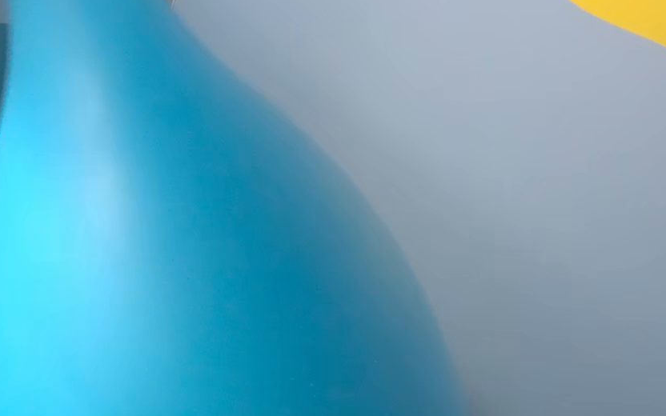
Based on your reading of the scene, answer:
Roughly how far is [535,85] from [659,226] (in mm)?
133

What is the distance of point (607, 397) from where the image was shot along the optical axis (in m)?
0.531

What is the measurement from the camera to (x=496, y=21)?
525mm

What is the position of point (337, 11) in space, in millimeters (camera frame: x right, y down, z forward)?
(2, -213, 623)

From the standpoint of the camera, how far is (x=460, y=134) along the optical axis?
0.563m

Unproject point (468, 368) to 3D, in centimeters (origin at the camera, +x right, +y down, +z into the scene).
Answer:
(11.9, 14.0, 59.8)

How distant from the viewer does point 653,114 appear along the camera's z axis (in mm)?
475

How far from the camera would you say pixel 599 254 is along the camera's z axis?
1.688 ft

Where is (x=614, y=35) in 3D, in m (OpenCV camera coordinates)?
(0.210, -0.130, 0.479)

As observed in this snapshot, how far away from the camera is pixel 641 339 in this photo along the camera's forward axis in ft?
1.667

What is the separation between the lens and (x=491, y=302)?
57.4cm

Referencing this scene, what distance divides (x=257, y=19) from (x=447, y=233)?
342 millimetres

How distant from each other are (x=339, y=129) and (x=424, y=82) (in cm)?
11.4

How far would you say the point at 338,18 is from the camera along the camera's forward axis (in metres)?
0.622

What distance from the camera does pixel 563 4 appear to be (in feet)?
1.619
